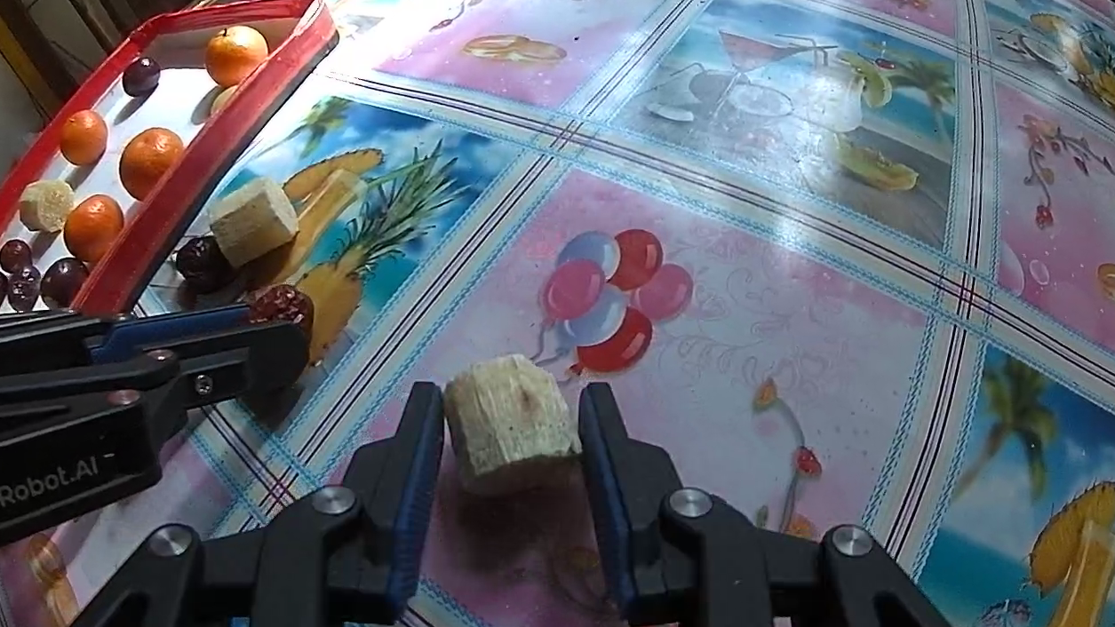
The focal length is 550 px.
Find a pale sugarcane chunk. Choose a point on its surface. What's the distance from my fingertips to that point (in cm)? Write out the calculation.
Where the fingertips would meet: pixel (511, 414), depth: about 12.9 cm
Pale sugarcane chunk: pixel (511, 422), depth: about 10.7 cm
Forward = object depth - fingertip depth = 10.7 - 12.9 = -2.2 cm
Right of the fingertips: about 0.0 cm
Down from the fingertips: about -0.5 cm
Total distance = sqrt(forward^2 + right^2 + down^2) = sqrt((-2.2)^2 + 0.0^2 + (-0.5)^2) = 2.3 cm
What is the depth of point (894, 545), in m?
0.092
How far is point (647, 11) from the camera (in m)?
0.233
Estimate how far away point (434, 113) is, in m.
0.219
